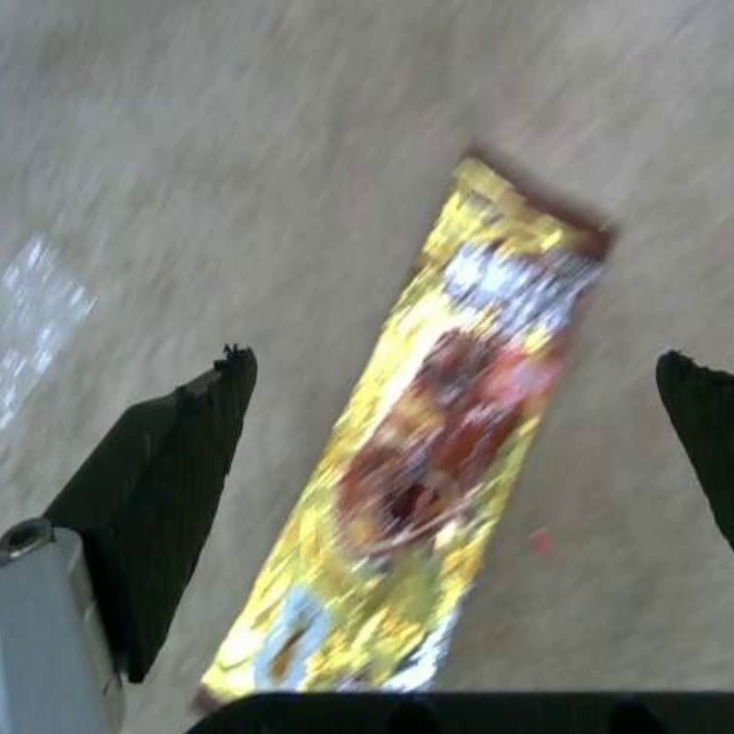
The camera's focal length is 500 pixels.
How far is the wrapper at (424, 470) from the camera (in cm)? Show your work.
Actual span ≈ 7.5 cm
Opposite edges: (334, 425), (503, 510)
Span in pixels = √((503 − 334)² + (510 − 425)²) = 189 px
Depth = focal length × actual span ÷ span in pixels = 500 × 7.5 ÷ 189 = 19.8 cm
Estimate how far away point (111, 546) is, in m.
0.069
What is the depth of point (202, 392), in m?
0.098
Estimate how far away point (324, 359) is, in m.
0.224
